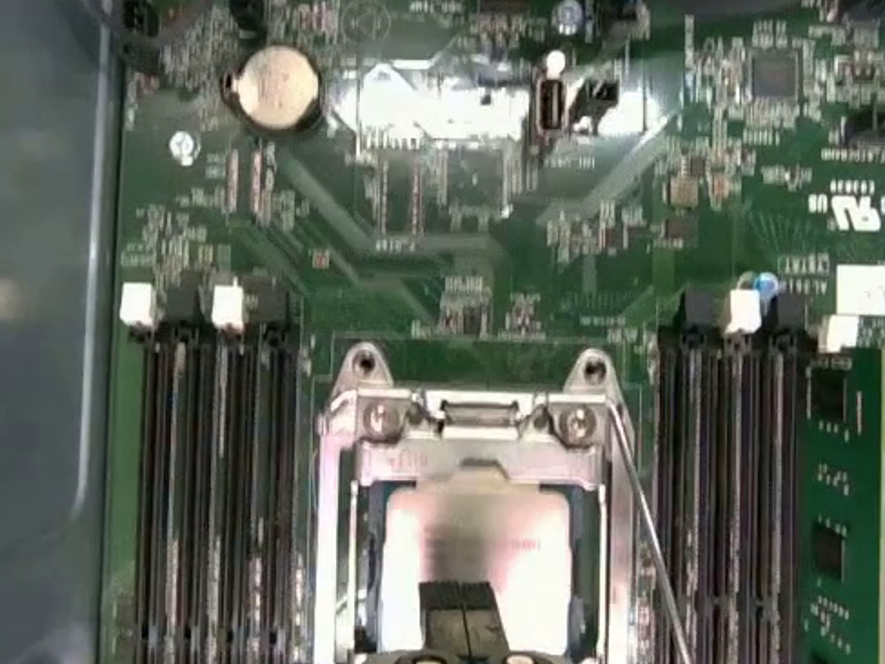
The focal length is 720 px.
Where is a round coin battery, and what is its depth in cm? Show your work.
Pixel: (277, 88)
Edges: (238, 118), (317, 66)
Size in the image = sqrt((317 - 238)^2 + (118 - 66)^2) = 95 px
Real size ≈ 2.3 cm
Distance from the camera = focal length * real size / size in the image = 720 * 2.3 / 95 = 17.4 cm
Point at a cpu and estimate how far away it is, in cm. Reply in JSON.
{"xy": [466, 533], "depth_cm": 16.6}
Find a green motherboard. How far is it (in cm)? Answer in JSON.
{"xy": [457, 233], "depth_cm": 17.8}
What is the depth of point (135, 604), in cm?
17.3
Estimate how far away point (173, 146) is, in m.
0.178
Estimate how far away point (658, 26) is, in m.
0.179
